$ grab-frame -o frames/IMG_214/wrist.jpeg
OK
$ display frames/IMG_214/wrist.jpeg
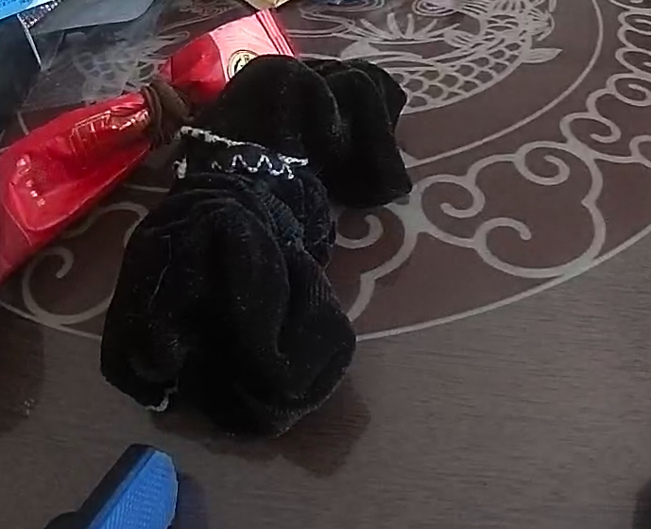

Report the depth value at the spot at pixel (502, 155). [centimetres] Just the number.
16.4
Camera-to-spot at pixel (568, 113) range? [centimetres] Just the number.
17.2
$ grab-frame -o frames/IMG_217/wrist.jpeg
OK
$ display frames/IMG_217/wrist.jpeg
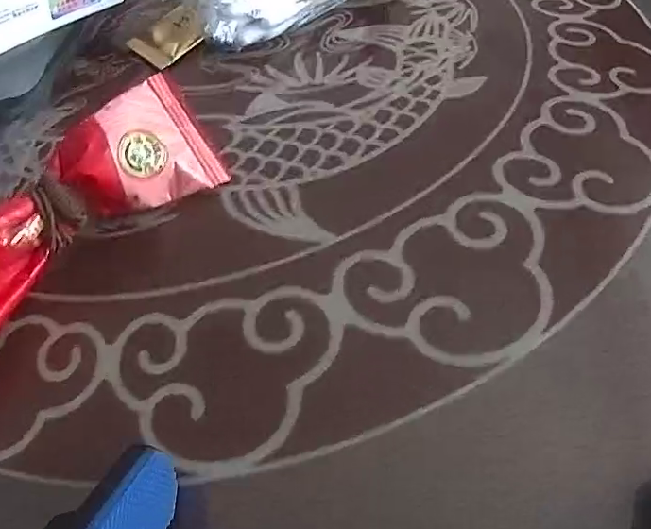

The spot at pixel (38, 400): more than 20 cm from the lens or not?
no
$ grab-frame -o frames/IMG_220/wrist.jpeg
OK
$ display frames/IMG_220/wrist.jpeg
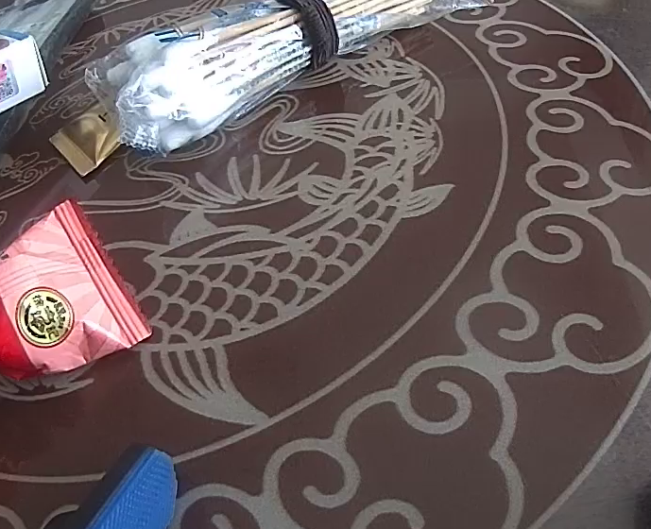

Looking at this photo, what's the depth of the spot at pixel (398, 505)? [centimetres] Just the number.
11.0
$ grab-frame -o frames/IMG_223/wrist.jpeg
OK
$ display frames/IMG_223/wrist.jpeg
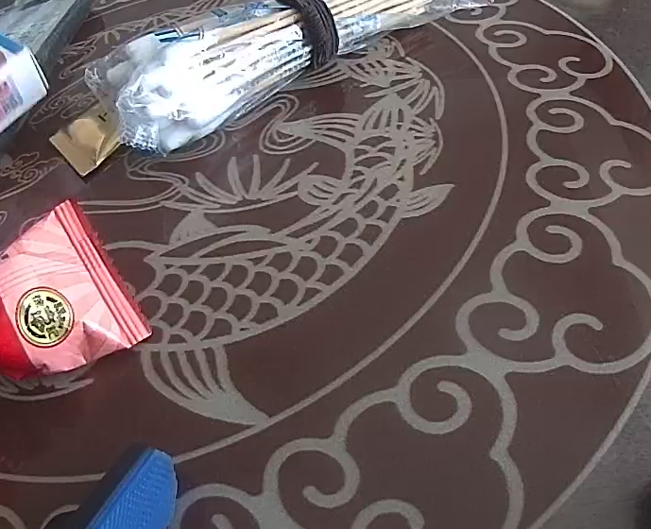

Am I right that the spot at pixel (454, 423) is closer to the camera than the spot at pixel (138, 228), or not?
yes
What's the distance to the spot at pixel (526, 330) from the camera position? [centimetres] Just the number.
13.0
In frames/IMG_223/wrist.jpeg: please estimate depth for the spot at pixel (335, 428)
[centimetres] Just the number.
12.2
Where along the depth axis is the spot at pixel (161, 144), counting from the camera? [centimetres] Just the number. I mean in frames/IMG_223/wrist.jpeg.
17.2
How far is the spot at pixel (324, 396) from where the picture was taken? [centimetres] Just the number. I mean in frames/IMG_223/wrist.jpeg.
12.7
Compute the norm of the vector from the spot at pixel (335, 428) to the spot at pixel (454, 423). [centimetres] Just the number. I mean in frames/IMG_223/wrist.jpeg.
2.5
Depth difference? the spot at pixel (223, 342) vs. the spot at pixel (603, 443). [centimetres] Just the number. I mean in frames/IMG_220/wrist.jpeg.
2.9
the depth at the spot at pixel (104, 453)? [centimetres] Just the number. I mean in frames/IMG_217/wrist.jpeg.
12.5
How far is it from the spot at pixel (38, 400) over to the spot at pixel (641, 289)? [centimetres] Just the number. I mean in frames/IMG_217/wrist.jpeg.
15.6
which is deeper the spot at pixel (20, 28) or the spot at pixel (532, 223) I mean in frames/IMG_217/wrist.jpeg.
spot at pixel (20, 28)
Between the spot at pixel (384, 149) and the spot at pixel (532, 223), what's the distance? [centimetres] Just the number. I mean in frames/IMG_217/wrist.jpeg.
4.9
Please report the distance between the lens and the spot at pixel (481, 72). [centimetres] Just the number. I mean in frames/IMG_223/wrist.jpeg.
19.5
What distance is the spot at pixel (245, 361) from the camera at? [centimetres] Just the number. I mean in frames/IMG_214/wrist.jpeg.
10.1
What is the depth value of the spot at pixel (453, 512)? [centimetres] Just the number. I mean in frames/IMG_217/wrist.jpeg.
10.8
